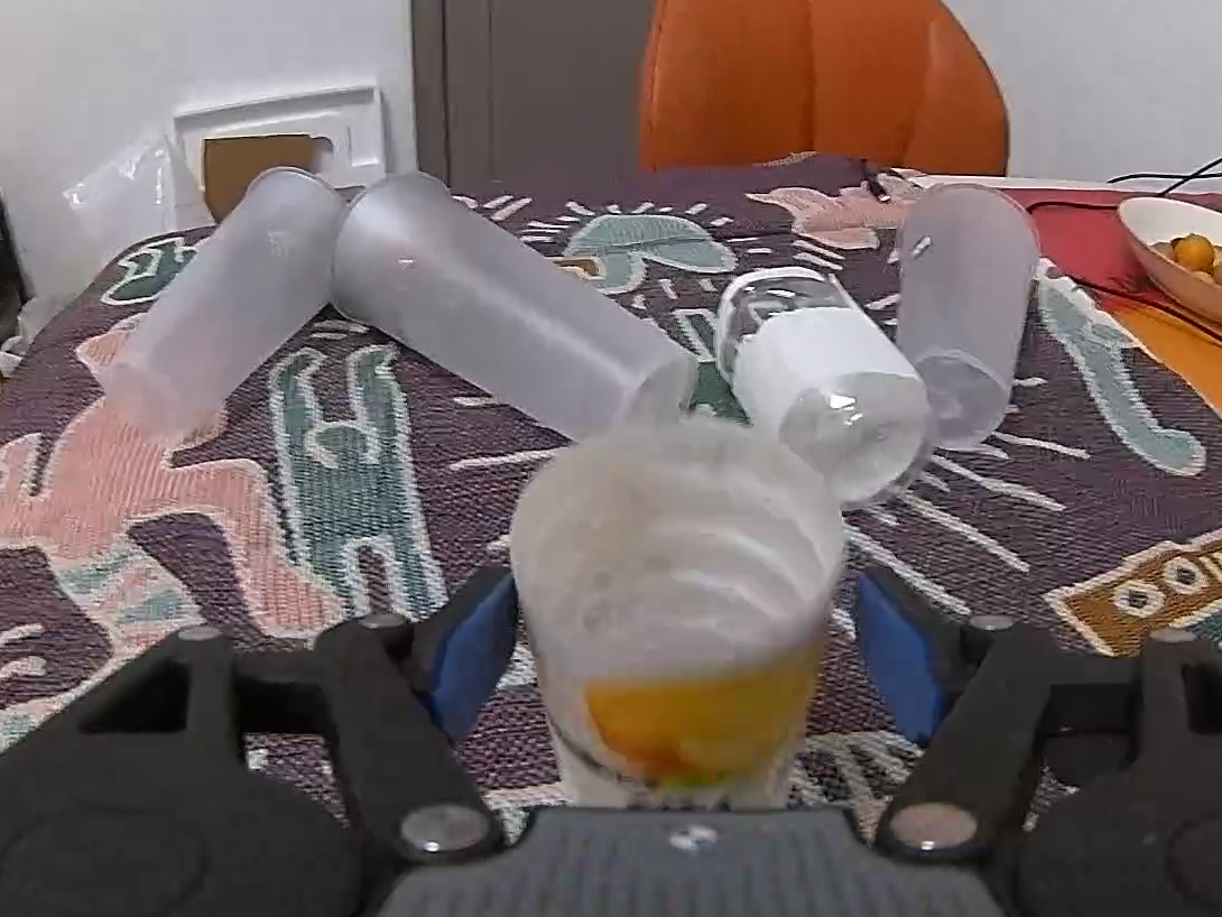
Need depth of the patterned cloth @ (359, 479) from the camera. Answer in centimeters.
32.0 centimeters

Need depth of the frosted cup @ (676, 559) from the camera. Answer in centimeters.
13.9 centimeters

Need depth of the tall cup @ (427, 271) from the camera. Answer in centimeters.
36.0 centimeters

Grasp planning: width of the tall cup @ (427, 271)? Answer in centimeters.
6.3 centimeters

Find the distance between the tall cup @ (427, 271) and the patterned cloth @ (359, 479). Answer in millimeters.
99 millimeters

